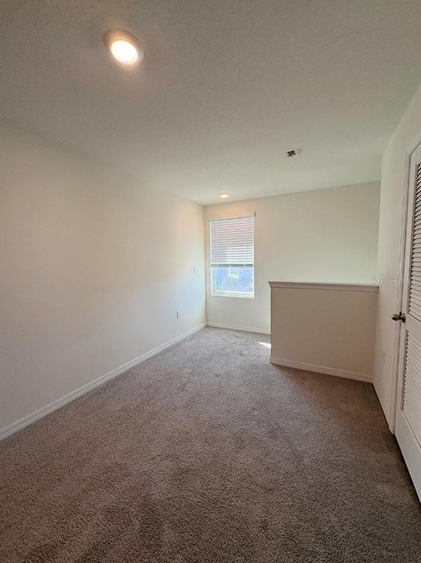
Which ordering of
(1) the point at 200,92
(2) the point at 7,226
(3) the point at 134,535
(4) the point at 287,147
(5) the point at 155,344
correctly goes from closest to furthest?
(3) the point at 134,535 < (1) the point at 200,92 < (2) the point at 7,226 < (4) the point at 287,147 < (5) the point at 155,344

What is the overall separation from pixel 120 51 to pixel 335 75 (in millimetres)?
1237

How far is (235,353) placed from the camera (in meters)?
3.36

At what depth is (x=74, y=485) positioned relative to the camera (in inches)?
56.2

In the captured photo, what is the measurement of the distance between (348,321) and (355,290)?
1.15 feet

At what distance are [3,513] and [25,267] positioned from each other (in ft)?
5.31

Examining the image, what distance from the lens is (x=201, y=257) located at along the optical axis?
455 cm

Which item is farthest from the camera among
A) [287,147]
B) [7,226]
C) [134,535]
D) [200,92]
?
[287,147]

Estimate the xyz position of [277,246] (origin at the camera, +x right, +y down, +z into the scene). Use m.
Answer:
(1.18, -0.61, 4.01)

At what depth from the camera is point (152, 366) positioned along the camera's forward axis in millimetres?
2982

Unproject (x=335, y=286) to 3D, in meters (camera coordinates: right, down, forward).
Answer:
(1.42, 0.06, 2.60)

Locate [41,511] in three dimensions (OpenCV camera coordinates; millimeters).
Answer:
(-953, 1291, 1286)

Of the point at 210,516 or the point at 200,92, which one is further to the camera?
the point at 200,92

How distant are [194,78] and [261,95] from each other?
0.47 m

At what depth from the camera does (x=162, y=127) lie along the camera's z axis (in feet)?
6.18

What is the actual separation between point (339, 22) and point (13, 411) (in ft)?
10.8

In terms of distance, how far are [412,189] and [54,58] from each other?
7.55ft

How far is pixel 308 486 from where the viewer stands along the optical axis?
139cm

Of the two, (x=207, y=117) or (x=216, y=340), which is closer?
(x=207, y=117)

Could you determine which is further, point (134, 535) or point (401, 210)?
point (401, 210)

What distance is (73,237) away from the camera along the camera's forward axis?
230 cm

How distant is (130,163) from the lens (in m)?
2.59

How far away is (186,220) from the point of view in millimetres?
4051
